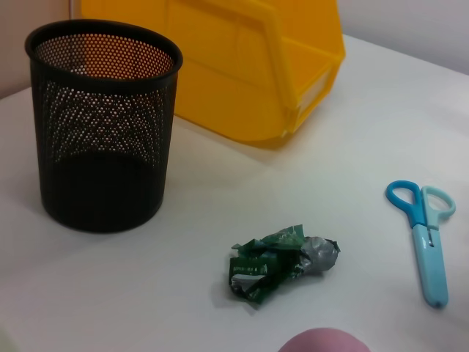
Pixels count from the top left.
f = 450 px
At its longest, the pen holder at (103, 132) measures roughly 13.0 cm.
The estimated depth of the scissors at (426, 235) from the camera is 32.3 cm.
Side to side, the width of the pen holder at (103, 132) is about 7.5 cm.
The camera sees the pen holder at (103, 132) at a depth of 23.8 cm.
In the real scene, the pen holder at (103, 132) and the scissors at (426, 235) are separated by 23.4 cm, point to point.
